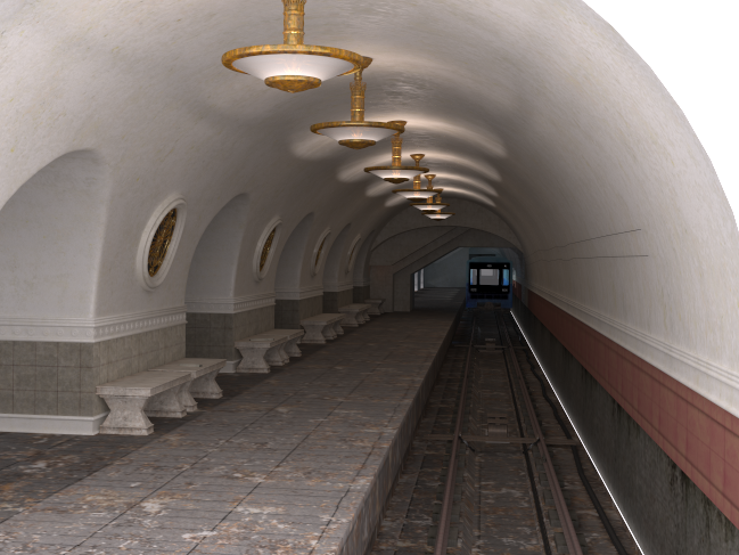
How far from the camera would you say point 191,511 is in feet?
24.5

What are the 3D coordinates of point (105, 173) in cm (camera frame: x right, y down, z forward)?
(-258, -101, 977)

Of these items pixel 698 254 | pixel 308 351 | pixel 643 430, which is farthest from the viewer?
pixel 308 351

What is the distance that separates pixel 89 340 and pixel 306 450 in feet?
8.61

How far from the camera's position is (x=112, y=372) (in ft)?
36.4

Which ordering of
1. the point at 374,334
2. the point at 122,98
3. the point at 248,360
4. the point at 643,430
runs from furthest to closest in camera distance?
the point at 374,334
the point at 248,360
the point at 643,430
the point at 122,98

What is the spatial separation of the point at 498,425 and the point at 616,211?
26.1 feet

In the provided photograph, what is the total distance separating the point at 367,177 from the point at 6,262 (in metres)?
12.4

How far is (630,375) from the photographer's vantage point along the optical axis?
10.7 meters

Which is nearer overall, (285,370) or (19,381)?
(19,381)

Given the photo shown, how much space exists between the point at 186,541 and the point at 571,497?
7.09 m

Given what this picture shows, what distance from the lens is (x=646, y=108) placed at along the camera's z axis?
250 inches

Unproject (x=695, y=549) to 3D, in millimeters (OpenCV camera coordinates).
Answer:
(2492, 2084, 7872)

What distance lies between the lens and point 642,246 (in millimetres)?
9031

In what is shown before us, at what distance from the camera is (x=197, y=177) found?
12399 mm

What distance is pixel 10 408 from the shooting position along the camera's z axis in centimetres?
1067

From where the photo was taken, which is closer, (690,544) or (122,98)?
(690,544)

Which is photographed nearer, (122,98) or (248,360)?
(122,98)

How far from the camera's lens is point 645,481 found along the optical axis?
10.3 m

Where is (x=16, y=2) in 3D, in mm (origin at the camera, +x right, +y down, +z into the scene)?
(-2217, -1724, 6237)

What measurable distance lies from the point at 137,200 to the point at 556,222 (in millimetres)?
8206

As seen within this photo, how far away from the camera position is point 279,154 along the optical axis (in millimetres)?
14808

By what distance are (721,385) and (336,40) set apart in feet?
16.6
